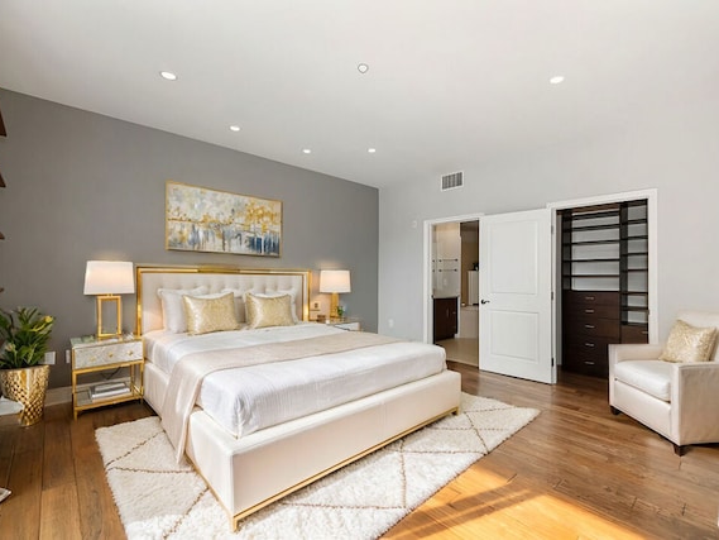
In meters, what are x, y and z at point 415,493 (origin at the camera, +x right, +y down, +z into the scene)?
(0.31, 1.25, 2.04)

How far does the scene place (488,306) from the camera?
4.78 meters

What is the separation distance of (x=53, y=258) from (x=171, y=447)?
2167mm

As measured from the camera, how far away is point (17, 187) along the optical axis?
3.31m

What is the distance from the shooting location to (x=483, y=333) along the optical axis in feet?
15.8

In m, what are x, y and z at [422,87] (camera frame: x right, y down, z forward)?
(0.53, -1.50, 3.01)

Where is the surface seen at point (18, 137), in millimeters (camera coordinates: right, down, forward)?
(-2949, -1150, 3313)

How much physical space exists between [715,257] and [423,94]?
299 centimetres

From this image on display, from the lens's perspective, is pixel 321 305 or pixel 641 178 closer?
pixel 641 178

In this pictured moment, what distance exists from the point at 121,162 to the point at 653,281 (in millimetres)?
5486

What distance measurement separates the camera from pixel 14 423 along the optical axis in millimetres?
3039

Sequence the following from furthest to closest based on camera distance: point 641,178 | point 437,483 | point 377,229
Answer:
point 377,229, point 641,178, point 437,483

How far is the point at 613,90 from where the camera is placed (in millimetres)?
2970

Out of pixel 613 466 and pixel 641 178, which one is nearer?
pixel 613 466

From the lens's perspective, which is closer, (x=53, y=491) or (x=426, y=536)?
(x=426, y=536)

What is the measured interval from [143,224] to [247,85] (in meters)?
1.93

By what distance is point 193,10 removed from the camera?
221 centimetres

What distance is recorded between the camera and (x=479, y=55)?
2541 millimetres

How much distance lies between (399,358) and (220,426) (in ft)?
4.27

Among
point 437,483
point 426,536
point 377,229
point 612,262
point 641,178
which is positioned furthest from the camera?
point 377,229

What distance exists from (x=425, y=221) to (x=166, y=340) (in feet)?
12.5

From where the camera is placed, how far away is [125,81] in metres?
3.05

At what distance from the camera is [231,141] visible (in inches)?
171
